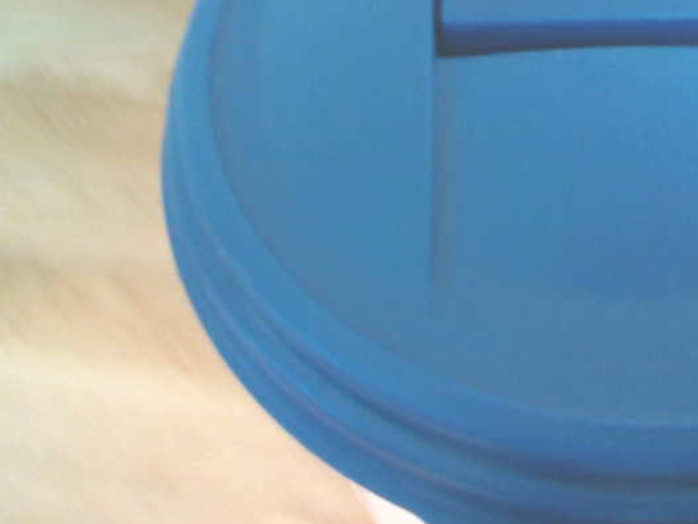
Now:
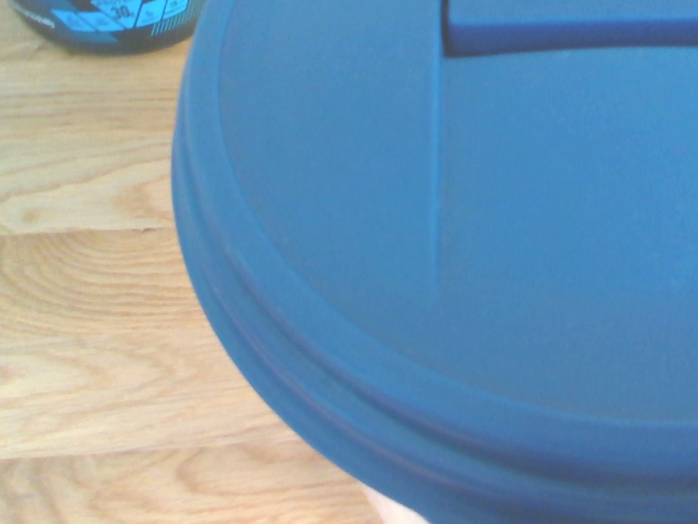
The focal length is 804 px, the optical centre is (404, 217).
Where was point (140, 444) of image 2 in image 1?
[110, 263]
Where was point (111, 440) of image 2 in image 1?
[87, 255]
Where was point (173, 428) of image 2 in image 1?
[140, 257]
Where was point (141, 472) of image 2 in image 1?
[105, 285]
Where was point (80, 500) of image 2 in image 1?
[50, 295]
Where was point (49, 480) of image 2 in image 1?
[30, 275]
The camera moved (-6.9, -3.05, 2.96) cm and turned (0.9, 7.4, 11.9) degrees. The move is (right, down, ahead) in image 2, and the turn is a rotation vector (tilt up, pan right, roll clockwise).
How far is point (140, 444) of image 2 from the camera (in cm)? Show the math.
In image 1: (110, 263)
Lens distortion: small
With the camera's turn undone = (110, 263) rotated by (-0.9, -7.4, -11.9) degrees = (4, 353)
Shift in x = 4 - 140 = -136 px
Pixels from centre = 4 - 404 = -400 px
Depth = (focal length * move right - pixels from centre * move ahead) / shift = (804 * (-6.9) - (-400) * 2.96) / (-136) = (-5547.6 - (-1184)) / (-136) = -4363.6 / (-136) = 32.1 cm
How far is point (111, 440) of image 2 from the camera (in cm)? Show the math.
In image 1: (87, 255)
Lens distortion: small
With the camera's turn undone = (87, 255) rotated by (-0.9, -7.4, -11.9) degrees = (-23, 350)
Shift in x = -23 - 111 = -134 px
Pixels from centre = -23 - 404 = -427 px
Depth = (focal length * move right - pixels from centre * move ahead) / shift = (804 * (-6.9) - (-427) * 2.96) / (-134) = (-5547.6 - (-1263.92)) / (-134) = -4283.68 / (-134) = 32.0 cm
